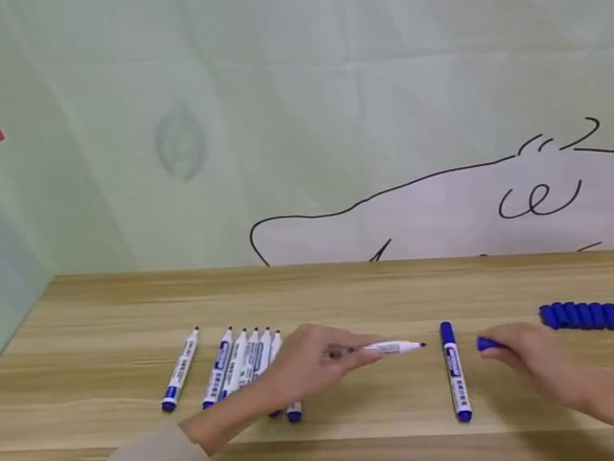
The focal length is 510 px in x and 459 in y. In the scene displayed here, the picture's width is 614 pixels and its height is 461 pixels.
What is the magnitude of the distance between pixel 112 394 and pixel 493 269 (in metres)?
0.533

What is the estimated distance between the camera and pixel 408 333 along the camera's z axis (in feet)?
2.070

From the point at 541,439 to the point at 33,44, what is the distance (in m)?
0.717

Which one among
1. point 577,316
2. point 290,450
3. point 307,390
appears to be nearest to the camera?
point 307,390

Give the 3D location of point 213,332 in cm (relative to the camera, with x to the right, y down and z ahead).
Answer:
(-12.0, 14.6, 66.8)

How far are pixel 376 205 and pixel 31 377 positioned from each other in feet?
1.615

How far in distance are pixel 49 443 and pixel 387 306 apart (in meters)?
0.425

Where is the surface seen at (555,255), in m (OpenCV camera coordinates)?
(0.369, 0.041, 0.732)

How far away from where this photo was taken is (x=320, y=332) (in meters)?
0.504

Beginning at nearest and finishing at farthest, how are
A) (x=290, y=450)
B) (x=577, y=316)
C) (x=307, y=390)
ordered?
(x=307, y=390) < (x=290, y=450) < (x=577, y=316)

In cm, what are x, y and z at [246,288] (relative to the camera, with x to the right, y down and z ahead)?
(-8.5, 9.3, 73.7)

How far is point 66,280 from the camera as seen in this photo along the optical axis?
78.2 centimetres

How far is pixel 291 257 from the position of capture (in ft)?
2.524

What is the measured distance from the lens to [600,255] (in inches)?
28.34

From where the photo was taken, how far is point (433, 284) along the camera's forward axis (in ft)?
2.316

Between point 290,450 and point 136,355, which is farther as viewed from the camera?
point 136,355

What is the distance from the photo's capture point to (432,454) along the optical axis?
51.4cm

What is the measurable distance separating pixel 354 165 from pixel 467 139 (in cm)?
14.5

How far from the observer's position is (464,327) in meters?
0.629

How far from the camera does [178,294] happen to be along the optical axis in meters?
0.740

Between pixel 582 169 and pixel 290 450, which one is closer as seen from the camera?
pixel 290 450

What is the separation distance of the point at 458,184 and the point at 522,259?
0.580 feet
